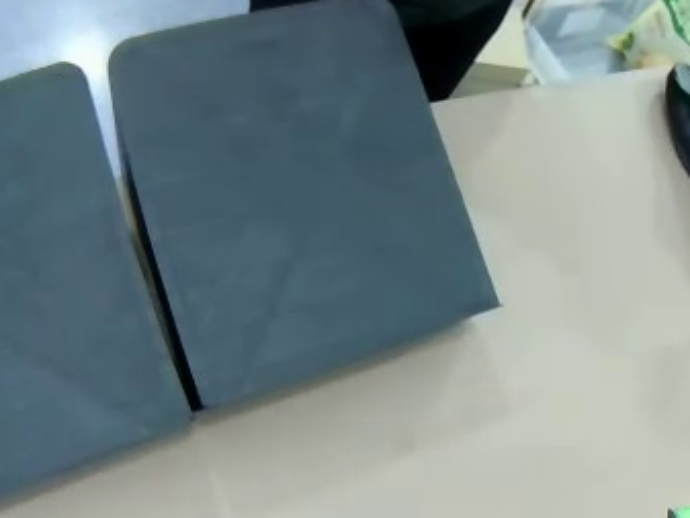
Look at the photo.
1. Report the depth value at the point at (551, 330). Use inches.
22.5 inches, roughly.
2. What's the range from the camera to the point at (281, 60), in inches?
Estimated at 20.0 inches.
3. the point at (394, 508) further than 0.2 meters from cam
Yes
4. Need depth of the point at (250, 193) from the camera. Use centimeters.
48.1 centimeters from the camera.
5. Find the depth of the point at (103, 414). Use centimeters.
Approximately 42.6 centimeters.
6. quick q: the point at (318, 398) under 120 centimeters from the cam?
Yes
